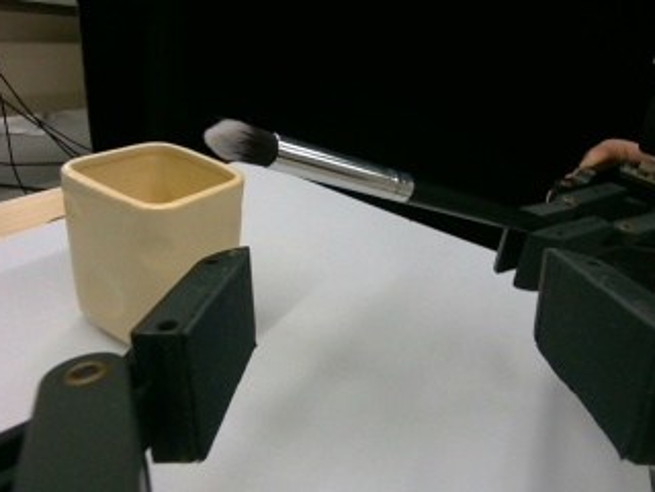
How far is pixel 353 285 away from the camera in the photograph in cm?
40.0

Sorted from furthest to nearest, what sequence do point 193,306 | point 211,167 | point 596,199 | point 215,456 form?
point 211,167 → point 215,456 → point 596,199 → point 193,306

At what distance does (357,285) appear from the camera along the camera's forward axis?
0.400m

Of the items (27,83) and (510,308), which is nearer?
(510,308)

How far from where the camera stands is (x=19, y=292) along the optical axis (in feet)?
1.076

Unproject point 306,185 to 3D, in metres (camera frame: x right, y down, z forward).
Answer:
(-0.027, -0.077, 0.574)

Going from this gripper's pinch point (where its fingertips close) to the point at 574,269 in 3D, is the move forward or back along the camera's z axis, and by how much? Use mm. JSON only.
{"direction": "back", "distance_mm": 30}

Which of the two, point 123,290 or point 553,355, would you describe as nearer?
point 553,355

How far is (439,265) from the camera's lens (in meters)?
0.456

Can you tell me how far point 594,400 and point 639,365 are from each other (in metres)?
0.014

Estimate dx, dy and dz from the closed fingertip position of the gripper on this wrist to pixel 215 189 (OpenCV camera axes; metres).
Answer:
(-0.083, -0.041, 0.155)

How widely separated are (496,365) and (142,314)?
256 mm

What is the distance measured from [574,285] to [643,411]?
0.083 feet

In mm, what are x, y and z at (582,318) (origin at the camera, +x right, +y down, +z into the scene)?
(48, 14, 79)

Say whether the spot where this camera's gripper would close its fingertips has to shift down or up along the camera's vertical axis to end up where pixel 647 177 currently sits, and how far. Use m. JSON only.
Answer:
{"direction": "up", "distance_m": 0.040}

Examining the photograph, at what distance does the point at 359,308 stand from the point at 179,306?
1.001 feet

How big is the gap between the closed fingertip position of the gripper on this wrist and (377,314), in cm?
26.3

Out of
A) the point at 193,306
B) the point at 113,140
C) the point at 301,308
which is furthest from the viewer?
the point at 113,140

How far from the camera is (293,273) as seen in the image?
0.402 meters

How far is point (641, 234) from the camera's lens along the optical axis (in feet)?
0.527

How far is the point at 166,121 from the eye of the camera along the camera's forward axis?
1.350 metres

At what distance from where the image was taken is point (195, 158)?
1.011ft

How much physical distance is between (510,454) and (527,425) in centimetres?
3.1

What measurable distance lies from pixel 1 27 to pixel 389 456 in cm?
162.0

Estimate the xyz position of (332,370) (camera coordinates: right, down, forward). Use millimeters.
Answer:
(4, 86, 308)

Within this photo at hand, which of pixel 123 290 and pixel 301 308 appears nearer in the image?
pixel 123 290

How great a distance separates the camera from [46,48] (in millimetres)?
1437
